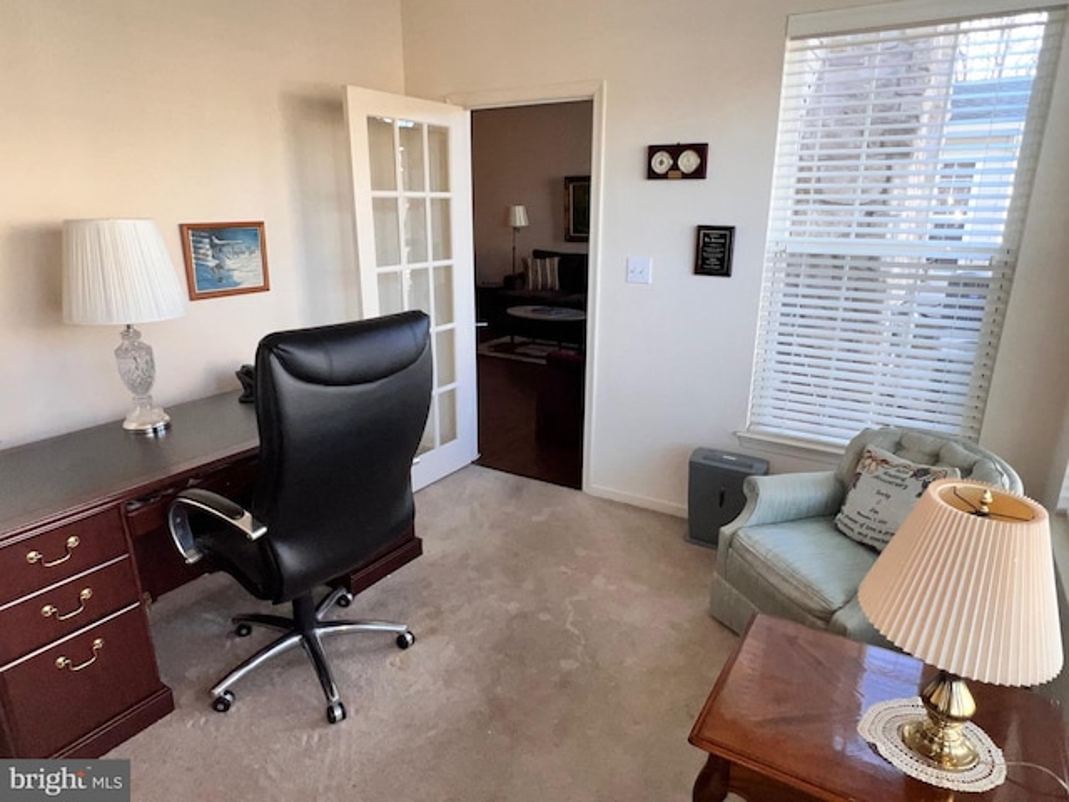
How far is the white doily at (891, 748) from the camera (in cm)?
113.3
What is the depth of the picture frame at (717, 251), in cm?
282.8
